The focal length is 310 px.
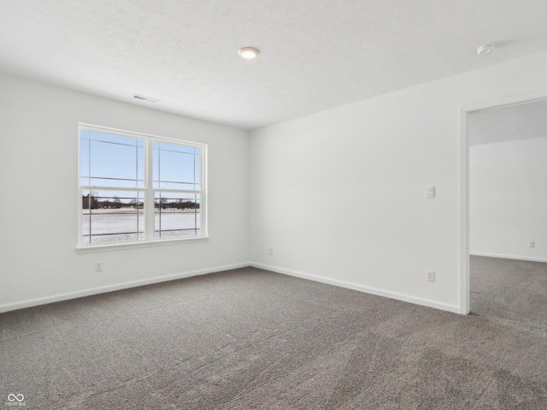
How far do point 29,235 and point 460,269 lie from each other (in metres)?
4.67

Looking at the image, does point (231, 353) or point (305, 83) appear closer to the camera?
point (231, 353)

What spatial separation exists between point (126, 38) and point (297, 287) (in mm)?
3421

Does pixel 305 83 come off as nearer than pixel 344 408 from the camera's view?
No

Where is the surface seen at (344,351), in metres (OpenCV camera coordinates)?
(0.55, 1.13, 2.42)

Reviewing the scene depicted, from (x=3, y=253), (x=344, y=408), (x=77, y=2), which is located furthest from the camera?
(x=3, y=253)

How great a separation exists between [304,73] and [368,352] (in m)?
2.68

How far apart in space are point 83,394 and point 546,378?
2.92 meters

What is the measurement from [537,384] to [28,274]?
182 inches

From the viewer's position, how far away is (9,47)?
2.73 metres

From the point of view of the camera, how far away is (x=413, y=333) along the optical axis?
2.76 meters

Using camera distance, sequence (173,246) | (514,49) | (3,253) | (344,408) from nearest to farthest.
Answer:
(344,408) < (514,49) < (3,253) < (173,246)

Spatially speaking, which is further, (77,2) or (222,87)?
(222,87)

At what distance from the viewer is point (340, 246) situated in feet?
14.4

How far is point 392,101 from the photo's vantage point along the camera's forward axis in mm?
3814

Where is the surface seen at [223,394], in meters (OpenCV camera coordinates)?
(-0.30, 1.14, 1.89)

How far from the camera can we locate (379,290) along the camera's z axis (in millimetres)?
3936

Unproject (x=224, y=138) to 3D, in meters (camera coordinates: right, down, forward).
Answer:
(-0.84, -1.15, 5.38)

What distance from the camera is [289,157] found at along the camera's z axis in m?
5.07

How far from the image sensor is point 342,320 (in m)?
3.08

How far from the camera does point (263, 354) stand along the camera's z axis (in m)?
2.38

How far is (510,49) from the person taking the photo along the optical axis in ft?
8.99

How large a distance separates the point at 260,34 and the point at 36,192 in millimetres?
3013
